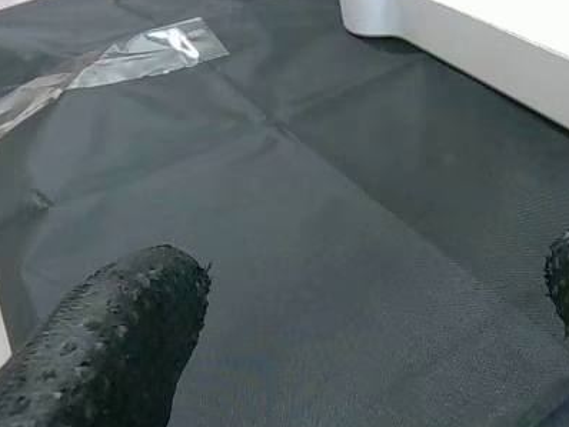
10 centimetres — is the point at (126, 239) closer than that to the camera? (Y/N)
N
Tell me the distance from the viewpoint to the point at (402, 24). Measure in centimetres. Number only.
32.9
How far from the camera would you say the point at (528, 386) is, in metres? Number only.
0.156
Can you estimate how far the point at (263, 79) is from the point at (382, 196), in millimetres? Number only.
129
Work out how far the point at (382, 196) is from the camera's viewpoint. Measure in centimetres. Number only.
23.0
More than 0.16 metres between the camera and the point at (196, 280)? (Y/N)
N
